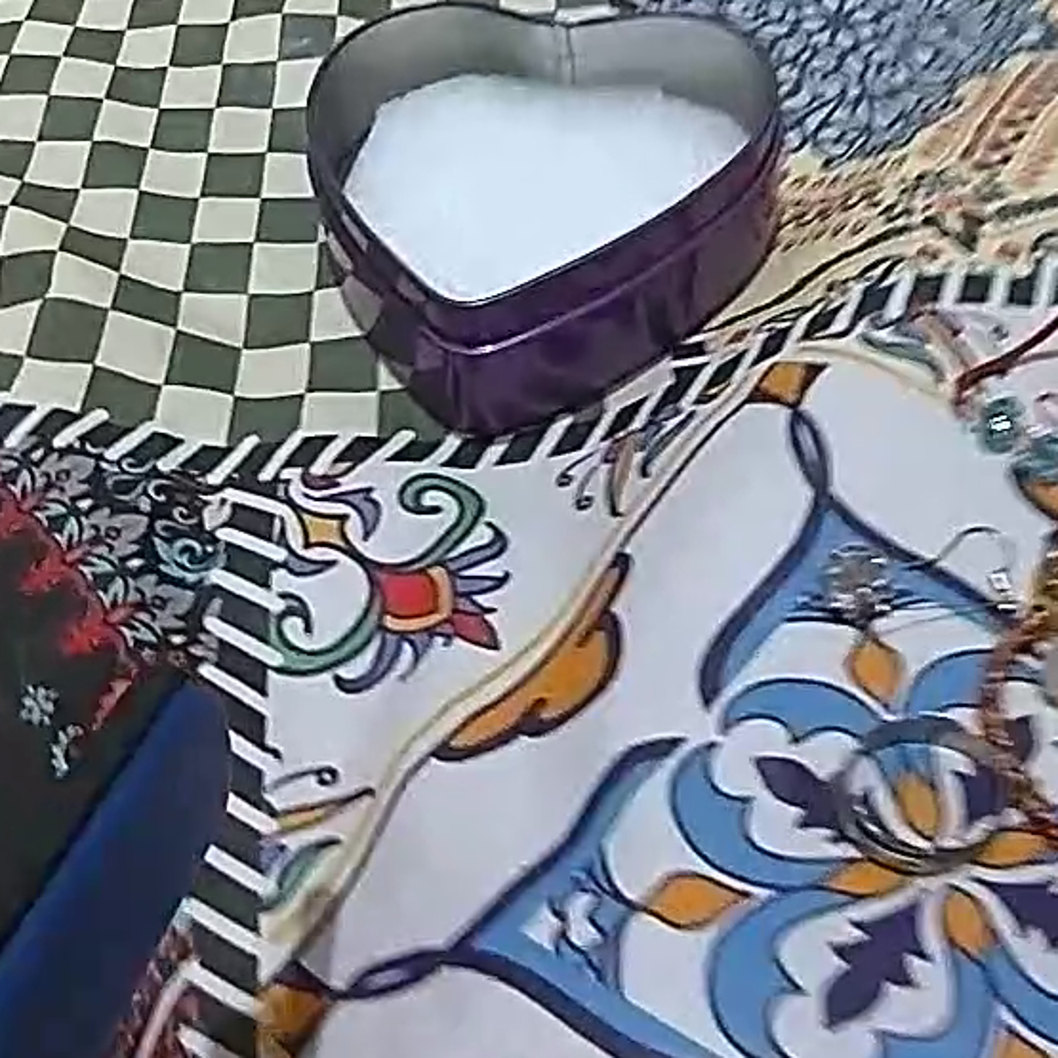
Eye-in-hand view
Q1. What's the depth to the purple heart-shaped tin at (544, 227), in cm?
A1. 23

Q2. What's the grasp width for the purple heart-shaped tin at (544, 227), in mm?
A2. 89

